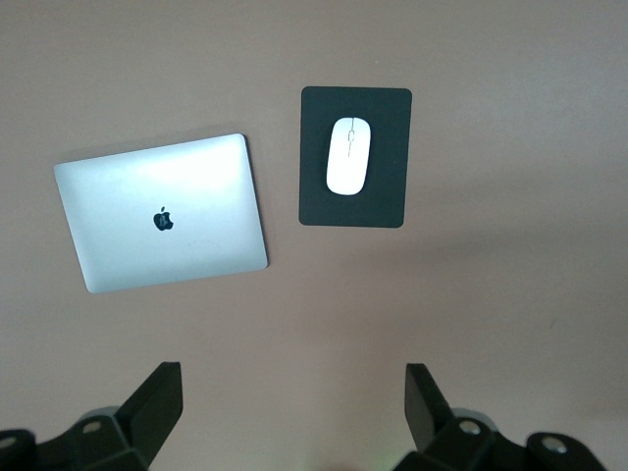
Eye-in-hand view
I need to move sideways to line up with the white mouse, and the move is 57 millimetres right.
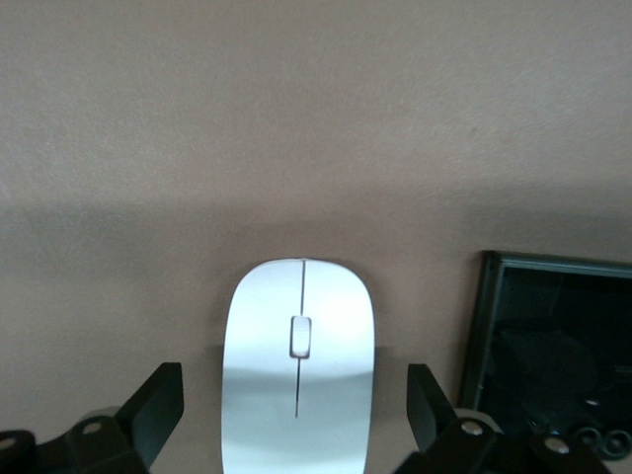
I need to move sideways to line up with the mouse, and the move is 3 millimetres right.
